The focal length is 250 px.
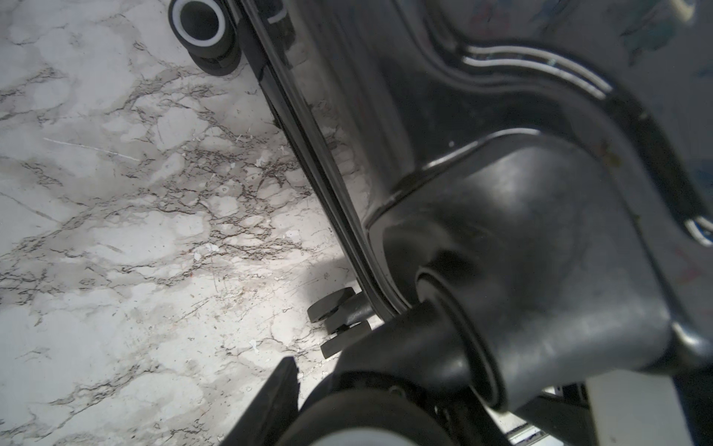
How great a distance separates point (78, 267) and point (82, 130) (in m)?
0.133

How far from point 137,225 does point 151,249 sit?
28 mm

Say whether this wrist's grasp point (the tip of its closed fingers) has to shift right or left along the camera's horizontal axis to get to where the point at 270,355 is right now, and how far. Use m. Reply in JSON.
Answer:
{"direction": "left", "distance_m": 0.098}

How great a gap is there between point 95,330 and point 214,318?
113 mm

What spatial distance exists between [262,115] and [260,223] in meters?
0.118

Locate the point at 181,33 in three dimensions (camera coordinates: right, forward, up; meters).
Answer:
(-0.164, 0.231, 0.167)

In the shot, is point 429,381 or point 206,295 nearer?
point 429,381

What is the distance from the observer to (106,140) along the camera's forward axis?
0.862 feet

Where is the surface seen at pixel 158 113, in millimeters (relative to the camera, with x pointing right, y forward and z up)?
(-219, 272, 115)

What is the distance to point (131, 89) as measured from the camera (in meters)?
0.269

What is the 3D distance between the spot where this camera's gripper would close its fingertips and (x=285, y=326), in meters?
0.212

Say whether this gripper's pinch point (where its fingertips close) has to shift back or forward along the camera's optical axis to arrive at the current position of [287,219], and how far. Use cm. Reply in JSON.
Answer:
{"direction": "forward", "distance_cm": 19.4}

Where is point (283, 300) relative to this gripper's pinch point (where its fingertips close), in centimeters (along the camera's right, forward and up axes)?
(-8.5, 18.8, -2.9)

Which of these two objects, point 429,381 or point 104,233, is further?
point 104,233

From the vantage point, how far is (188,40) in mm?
233

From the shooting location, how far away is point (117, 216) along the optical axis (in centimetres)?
26.1

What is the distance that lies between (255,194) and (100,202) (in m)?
0.154

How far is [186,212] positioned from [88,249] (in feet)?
0.325

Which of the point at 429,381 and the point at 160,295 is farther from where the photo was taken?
the point at 160,295

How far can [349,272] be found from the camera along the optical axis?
0.972ft

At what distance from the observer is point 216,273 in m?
0.274

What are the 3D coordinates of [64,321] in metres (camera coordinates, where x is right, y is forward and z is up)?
(-0.296, 0.250, -0.089)

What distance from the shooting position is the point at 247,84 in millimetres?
288

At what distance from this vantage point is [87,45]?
10.40 inches

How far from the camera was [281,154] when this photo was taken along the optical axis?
0.291 meters
